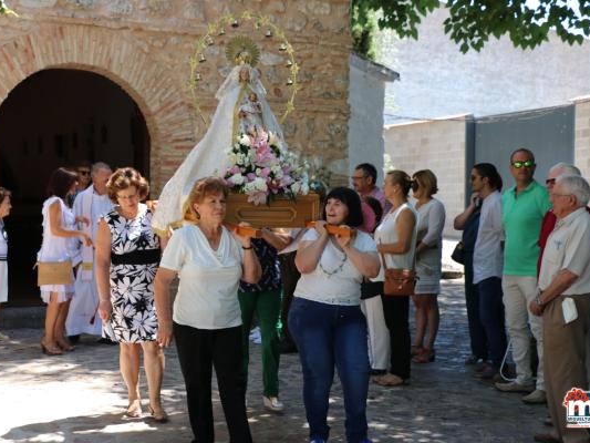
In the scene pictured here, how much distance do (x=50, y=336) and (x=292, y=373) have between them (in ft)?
8.09

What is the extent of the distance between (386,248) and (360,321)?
216 cm

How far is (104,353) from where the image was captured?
28.8 feet

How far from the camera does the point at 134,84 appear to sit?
34.4 feet

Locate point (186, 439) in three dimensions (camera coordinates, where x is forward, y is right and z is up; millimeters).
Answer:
(5808, -691, -1386)

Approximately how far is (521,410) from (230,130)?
2978mm

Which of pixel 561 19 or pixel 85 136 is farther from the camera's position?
pixel 85 136

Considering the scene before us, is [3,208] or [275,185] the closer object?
[275,185]

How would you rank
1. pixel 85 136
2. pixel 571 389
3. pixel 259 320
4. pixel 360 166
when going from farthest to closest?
pixel 85 136 → pixel 360 166 → pixel 259 320 → pixel 571 389

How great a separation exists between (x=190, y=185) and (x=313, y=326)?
1.56 meters

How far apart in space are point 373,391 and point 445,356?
6.04 feet

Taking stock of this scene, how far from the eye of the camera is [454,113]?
129 ft

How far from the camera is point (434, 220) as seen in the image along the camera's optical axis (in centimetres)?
856

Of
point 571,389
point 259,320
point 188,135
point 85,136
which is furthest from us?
point 85,136

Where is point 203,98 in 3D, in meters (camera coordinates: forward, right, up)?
(10.71, -1.08, 1.45)

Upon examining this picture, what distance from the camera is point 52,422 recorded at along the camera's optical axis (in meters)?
6.16

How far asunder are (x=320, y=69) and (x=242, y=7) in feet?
3.98

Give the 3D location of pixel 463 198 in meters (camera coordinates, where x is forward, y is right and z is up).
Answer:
(26.19, 4.82, 0.65)

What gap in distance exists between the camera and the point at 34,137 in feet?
61.6

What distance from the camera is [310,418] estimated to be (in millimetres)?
5474

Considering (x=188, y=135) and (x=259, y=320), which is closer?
(x=259, y=320)

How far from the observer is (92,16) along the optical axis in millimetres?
10230

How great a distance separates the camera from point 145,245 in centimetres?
620
